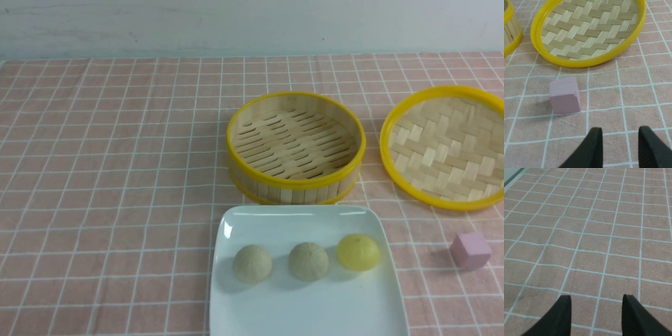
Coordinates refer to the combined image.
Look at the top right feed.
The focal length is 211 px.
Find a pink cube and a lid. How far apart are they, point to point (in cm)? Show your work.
Pink cube: pixel (564, 95), depth ≈ 26.4 cm
Lid: pixel (589, 30), depth ≈ 41.4 cm
Gap in the image plane ≈ 12.3 cm
Depth gap = 41.4 - 26.4 = 15.0 cm
Straight-line distance = √(gap in the image plane² + depth gap²) = √(12.3² + 15.0²) = 19.4 cm
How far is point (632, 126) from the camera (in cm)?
26.5
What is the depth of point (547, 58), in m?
0.373
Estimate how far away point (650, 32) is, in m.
0.432
